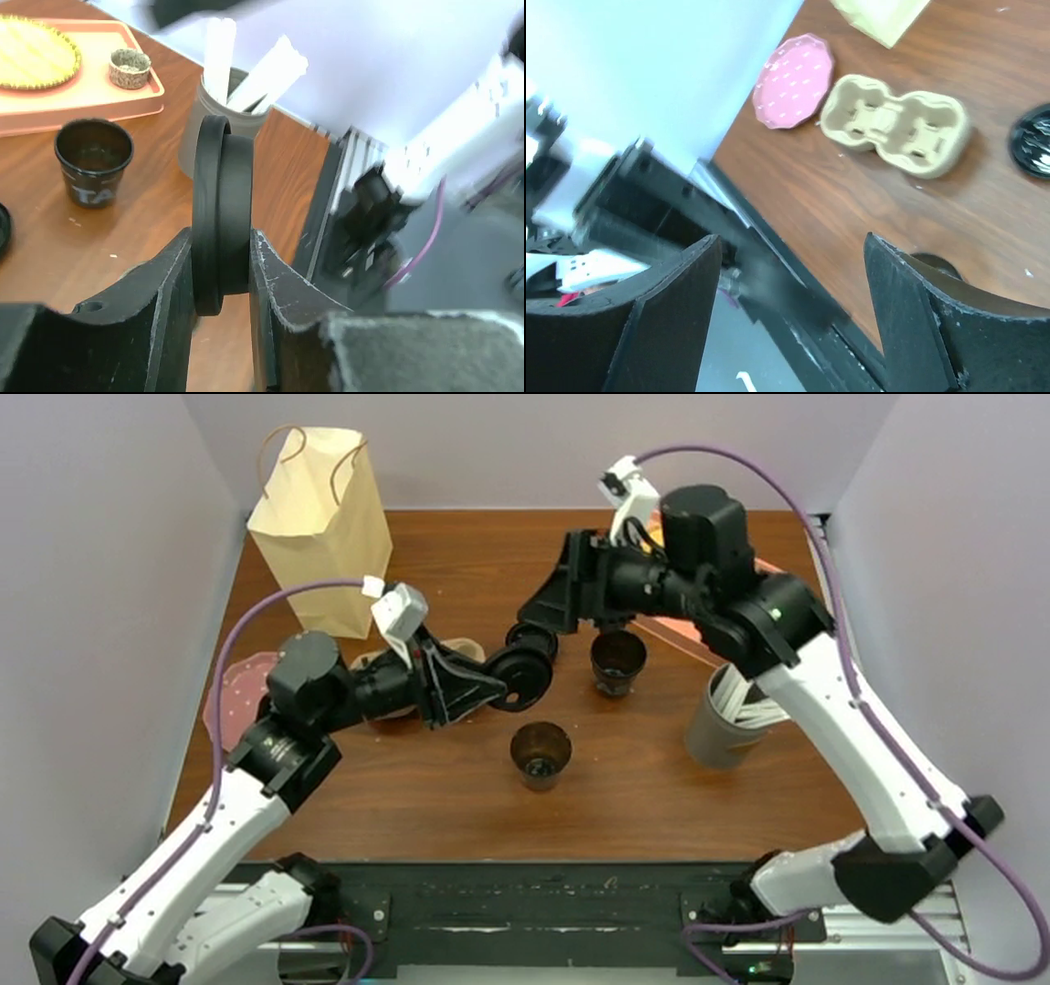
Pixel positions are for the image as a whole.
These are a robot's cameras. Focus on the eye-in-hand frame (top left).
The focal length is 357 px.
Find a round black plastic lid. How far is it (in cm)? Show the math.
Location: (218, 173)
Endpoints: (217, 314), (225, 116)
Apparent span = √((225 - 217)² + (314 - 116)²) = 198 px
True span ≈ 7.8 cm
Distance from the camera = focal length · true span / apparent span = 357 · 7.8 / 198 = 14.1 cm
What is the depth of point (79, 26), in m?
0.670
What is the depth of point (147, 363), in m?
0.065
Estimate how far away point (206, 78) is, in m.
0.492
